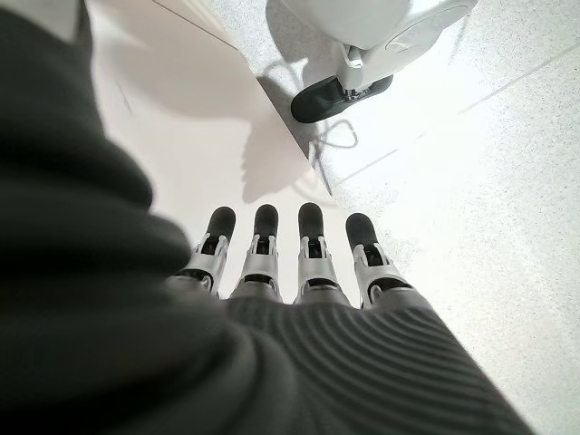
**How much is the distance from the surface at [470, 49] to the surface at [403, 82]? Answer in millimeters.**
I'd say 99 millimeters.

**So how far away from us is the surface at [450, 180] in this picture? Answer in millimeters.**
Its depth is about 452 millimeters.

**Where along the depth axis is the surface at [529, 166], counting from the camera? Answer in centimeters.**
The depth is 41.3 centimeters.

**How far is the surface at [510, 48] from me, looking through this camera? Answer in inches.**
Its depth is about 15.2 inches.

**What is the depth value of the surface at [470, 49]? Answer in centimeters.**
About 39.9 centimeters from the camera.

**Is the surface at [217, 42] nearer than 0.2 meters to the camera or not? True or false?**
false

